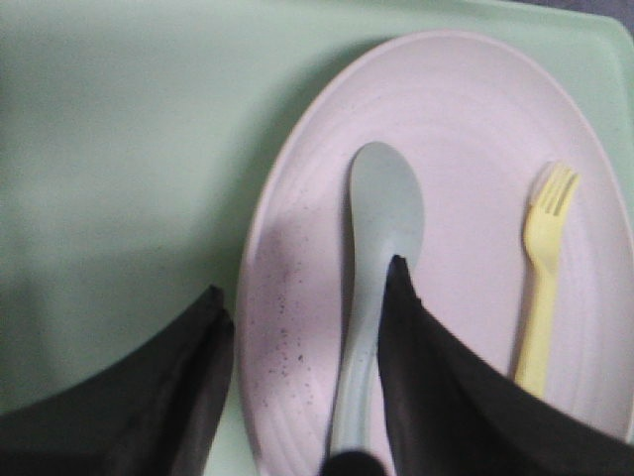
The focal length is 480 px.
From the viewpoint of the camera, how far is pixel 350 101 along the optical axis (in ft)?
0.56

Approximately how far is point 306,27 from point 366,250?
8.9cm

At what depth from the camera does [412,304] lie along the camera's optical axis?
111 mm

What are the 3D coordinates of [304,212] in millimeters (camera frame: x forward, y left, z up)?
(170, 5, 1)

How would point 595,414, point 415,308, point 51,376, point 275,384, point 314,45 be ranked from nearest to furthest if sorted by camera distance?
point 415,308 → point 51,376 → point 275,384 → point 314,45 → point 595,414

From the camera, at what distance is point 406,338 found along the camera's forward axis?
0.11 m

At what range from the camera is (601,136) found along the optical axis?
30.7 cm

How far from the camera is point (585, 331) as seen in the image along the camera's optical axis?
0.26 meters

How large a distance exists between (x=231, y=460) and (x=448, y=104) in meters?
0.16

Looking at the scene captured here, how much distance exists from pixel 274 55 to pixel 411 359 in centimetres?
12.4

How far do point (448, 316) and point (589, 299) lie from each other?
99mm

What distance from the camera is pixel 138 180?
0.493 feet

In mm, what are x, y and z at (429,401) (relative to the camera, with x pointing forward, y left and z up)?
(92, -21, -35)

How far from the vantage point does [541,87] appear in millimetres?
225

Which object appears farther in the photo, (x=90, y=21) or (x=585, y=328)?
(x=585, y=328)

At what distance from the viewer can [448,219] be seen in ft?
0.72

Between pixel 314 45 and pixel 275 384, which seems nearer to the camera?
pixel 275 384

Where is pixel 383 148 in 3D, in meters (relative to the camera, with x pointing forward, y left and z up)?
(0.192, -0.026, 0.027)

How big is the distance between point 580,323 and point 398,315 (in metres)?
0.19

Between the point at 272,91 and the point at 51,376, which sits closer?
the point at 51,376

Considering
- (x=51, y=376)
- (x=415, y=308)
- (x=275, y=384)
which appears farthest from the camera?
(x=275, y=384)

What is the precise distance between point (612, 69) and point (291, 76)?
0.25 metres

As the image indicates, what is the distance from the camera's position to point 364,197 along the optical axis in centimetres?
18.0
